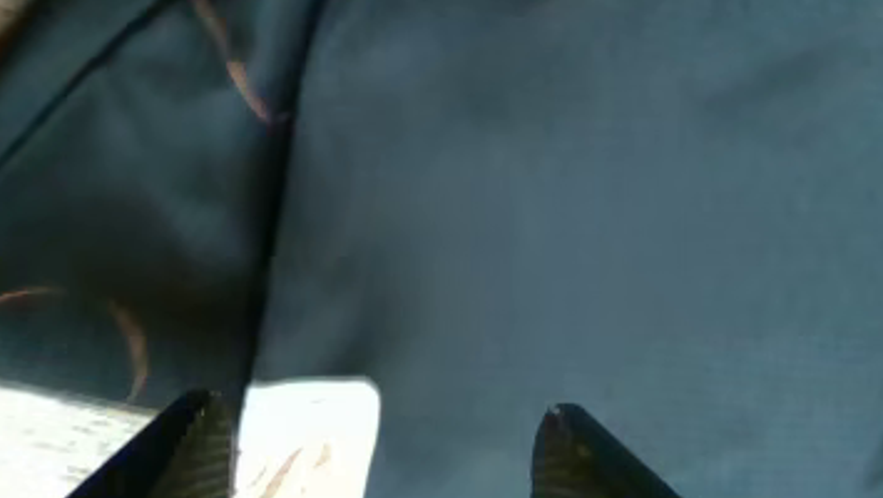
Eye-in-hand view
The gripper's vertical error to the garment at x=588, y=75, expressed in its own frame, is 2.6 cm up.
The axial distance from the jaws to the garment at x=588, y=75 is 5.0 cm.
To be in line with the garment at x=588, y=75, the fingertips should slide 3.3 cm to the right.
